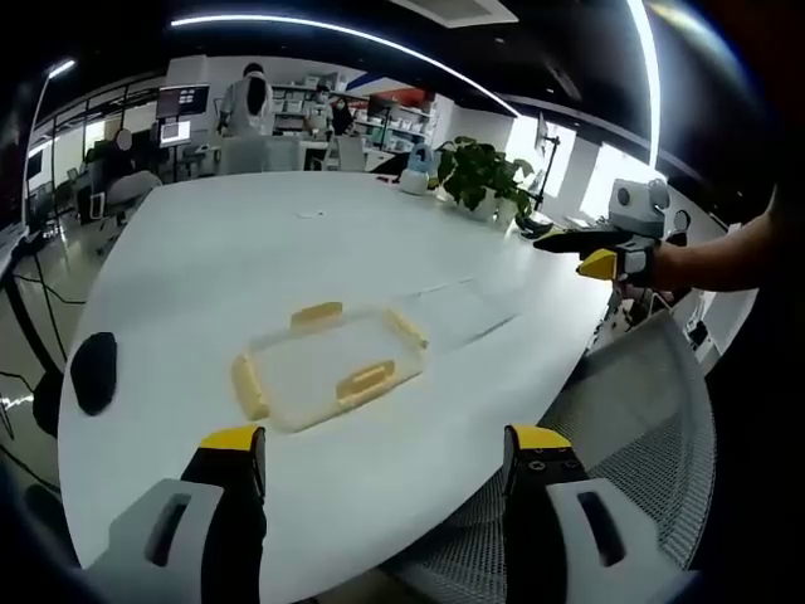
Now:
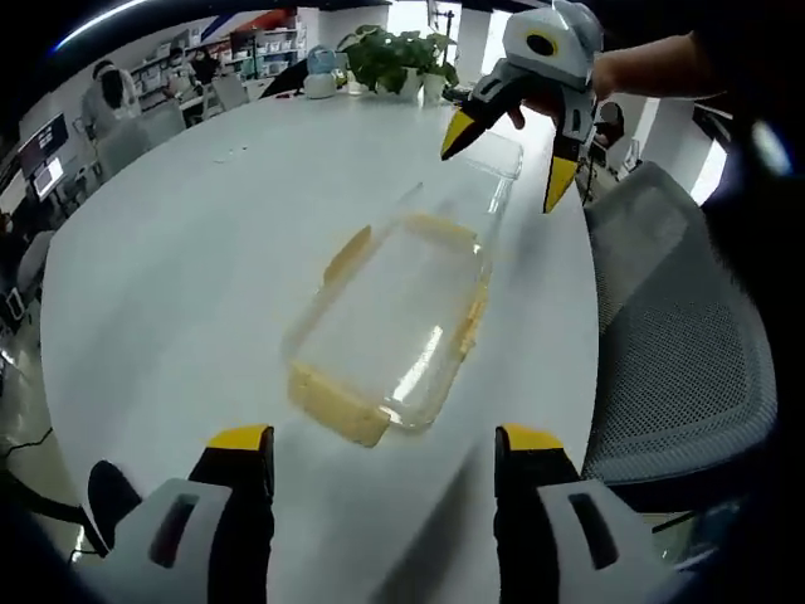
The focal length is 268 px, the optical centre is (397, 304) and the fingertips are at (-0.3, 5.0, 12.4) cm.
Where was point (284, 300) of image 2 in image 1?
[267, 322]
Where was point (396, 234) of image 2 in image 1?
[370, 320]
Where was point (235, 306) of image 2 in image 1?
[240, 310]
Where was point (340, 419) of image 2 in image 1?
[246, 398]
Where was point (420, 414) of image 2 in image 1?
[290, 422]
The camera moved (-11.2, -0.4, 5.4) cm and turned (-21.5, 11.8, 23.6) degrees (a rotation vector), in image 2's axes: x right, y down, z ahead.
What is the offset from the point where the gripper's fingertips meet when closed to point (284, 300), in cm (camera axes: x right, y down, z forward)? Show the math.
Match in image 1: (267, 322)
Lens distortion: too large to triangulate
Estimated depth ≈ 19.1 cm
Right of the camera ≈ -8.6 cm
Down from the camera ≈ -0.4 cm
From the fingertips = (right, down, depth) - fingertips = (-8.6, -0.4, 19.1) - (-0.3, 5.0, 12.4) = (-8.3, -5.4, 6.7) cm
Between the fingers? no
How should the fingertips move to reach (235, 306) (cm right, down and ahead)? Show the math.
Match in image 1: (240, 310)
Lens distortion: too large to triangulate
Estimated depth ≈ 18.4 cm
Right of the camera ≈ -12.8 cm
Down from the camera ≈ 0.1 cm
From the fingertips = (right, down, depth) - fingertips = (-12.8, 0.1, 18.4) - (-0.3, 5.0, 12.4) = (-12.5, -4.9, 6.0) cm
Between the fingers? no
